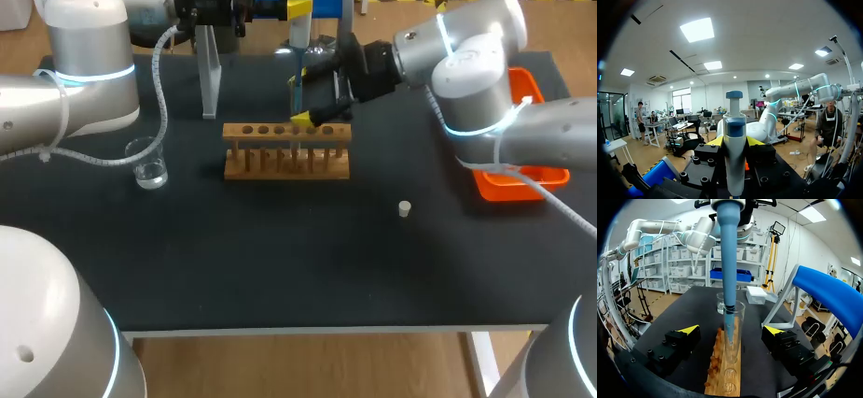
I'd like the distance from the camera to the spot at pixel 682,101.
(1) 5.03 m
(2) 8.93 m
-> (1) 5.03 m
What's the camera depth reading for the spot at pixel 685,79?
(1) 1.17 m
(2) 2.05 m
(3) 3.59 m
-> (3) 3.59 m
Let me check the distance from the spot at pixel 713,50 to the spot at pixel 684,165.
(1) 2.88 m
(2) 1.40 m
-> (1) 2.88 m
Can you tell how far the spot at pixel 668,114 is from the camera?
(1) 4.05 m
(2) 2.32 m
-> (2) 2.32 m
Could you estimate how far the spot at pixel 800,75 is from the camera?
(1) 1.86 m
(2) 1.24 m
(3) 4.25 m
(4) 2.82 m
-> (3) 4.25 m
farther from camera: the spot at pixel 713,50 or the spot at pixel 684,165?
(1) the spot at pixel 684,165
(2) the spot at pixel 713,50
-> (2) the spot at pixel 713,50
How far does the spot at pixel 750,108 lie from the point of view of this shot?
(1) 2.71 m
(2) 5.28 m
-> (2) 5.28 m
